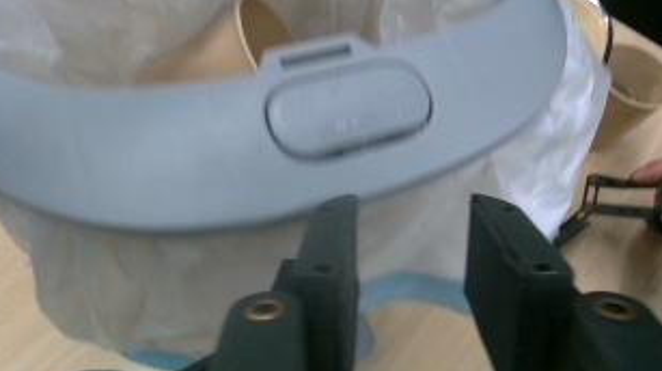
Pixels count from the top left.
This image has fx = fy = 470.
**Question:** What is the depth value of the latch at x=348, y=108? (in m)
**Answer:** 0.11 meters

